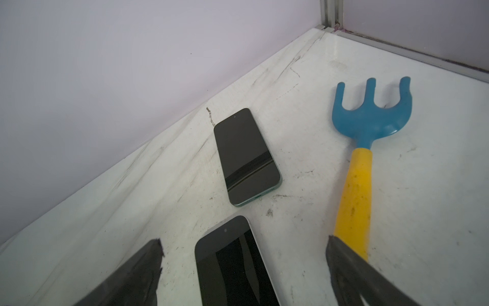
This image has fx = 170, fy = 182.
Query: Advance the TCP 5.8 centimetres along its approach direction: would it remain short of the phone at pixel [235, 282]? True or false?
Result: False
Query: Find the left/right offset of the phone at pixel [235, 282] relative to the tips of the gripper. (in centimeters)
Result: Left 0.7 centimetres
